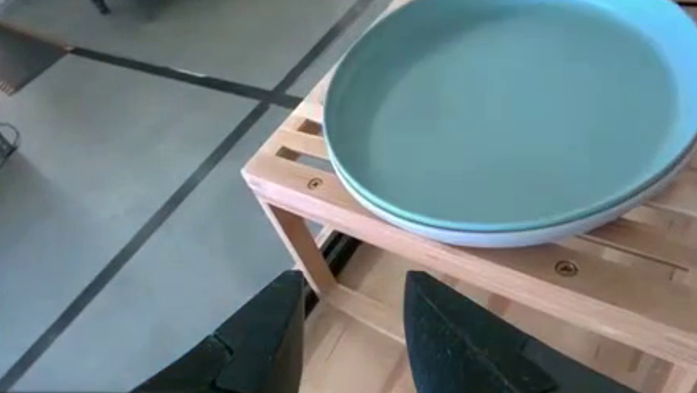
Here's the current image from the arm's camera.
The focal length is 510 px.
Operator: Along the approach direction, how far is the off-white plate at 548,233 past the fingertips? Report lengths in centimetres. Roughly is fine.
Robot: Around 10 cm
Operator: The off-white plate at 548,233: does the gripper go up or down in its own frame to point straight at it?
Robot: Down
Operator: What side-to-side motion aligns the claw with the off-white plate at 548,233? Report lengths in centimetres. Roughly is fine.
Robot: Right 9 cm
